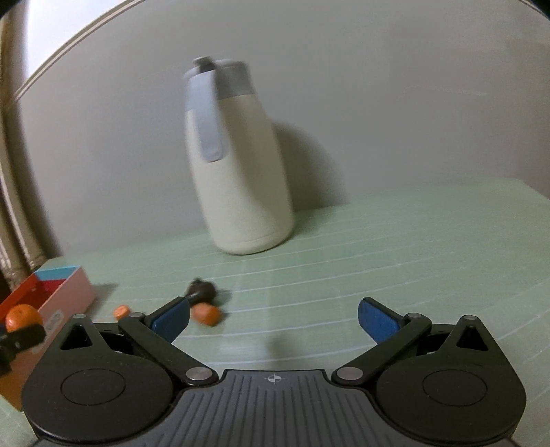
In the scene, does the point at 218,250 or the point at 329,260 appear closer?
the point at 329,260

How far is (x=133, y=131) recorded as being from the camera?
17.21 inches

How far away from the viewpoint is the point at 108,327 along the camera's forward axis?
7.8 cm

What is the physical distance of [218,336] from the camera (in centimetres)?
23.0

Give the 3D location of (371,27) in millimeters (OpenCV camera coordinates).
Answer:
(175, -370, 314)

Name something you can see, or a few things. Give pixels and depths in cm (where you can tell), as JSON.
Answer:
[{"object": "box", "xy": [69, 292], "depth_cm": 27.0}, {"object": "held tangerine", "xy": [22, 316]}, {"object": "green table", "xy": [378, 248], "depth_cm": 30.4}]

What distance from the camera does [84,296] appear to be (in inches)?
11.83

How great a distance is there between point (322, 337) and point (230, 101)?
27.2 centimetres

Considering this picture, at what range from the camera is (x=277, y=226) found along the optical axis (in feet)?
1.155

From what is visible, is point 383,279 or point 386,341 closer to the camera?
point 386,341

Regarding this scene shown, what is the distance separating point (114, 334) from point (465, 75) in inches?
24.03

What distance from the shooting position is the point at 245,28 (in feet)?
1.110

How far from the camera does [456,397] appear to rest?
0.040 metres

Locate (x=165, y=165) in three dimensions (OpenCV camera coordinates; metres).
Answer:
(-0.211, -0.143, 0.466)

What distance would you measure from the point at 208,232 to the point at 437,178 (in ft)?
1.506

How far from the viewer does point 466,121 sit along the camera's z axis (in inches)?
14.27

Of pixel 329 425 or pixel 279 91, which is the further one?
pixel 279 91

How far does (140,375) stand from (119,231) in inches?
23.67
